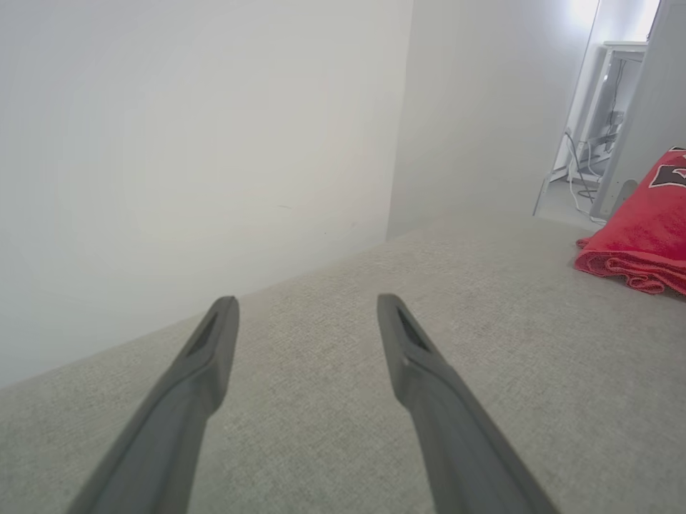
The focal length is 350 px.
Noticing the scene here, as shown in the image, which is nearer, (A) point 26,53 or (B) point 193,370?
(B) point 193,370

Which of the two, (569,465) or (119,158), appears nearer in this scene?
(569,465)

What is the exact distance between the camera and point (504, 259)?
401mm

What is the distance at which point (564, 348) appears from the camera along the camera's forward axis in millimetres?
260

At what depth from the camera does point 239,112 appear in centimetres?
41.9

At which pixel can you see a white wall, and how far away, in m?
(107, 179), 0.340 m

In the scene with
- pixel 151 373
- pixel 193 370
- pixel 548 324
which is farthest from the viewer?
pixel 548 324

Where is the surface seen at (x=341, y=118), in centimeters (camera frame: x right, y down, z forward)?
(-0.4, -20.8, 53.6)

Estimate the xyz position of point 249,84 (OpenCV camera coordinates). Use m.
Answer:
(-0.112, -0.206, 0.415)

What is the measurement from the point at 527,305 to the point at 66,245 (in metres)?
0.44

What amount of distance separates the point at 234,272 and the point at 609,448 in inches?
16.99

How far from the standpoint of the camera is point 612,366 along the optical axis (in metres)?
0.25

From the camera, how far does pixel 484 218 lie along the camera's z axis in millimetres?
544

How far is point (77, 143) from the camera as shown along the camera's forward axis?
312 millimetres

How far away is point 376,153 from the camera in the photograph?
0.62 m

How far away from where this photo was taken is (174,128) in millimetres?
371

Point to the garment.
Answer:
(672,236)

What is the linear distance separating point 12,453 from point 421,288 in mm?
305

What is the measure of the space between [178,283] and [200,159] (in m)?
0.16
